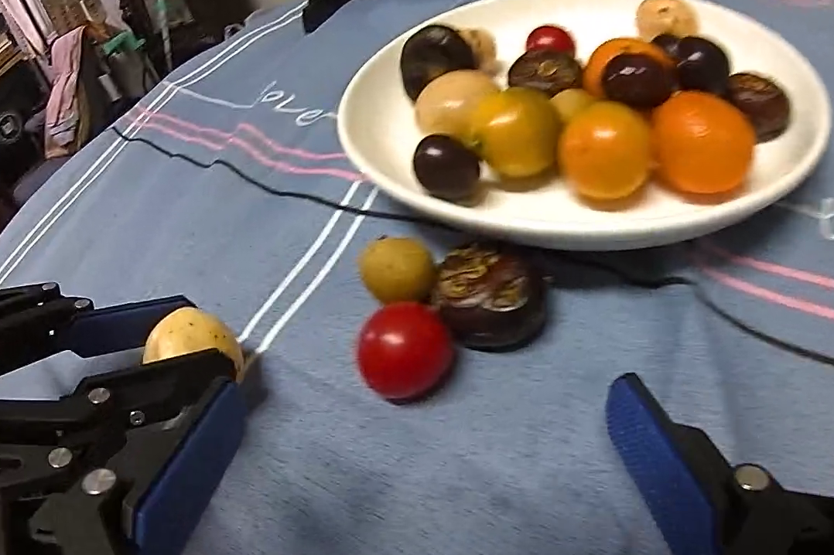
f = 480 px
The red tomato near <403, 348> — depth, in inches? 5.7 inches.
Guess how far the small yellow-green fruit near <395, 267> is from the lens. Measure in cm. 17.3 centimeters.
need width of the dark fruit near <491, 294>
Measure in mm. 38 millimeters.
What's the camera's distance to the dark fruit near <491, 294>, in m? 0.154 meters.
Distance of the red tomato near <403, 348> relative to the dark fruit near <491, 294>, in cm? 3.4 centimeters.
